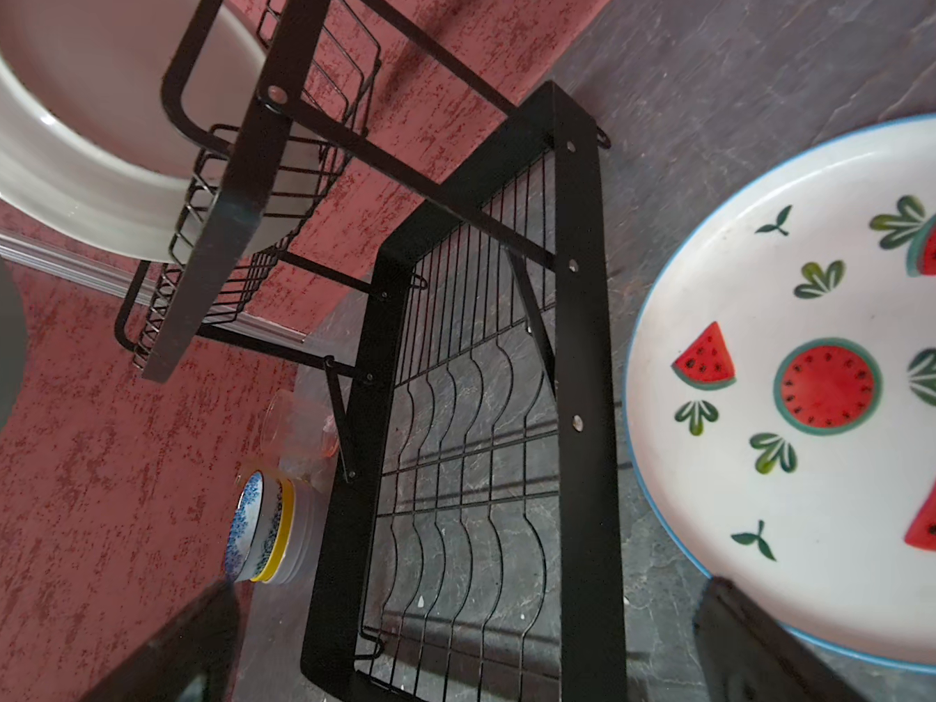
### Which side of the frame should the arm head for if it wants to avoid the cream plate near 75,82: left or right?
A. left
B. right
B

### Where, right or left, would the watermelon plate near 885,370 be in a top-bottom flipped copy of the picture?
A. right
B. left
A

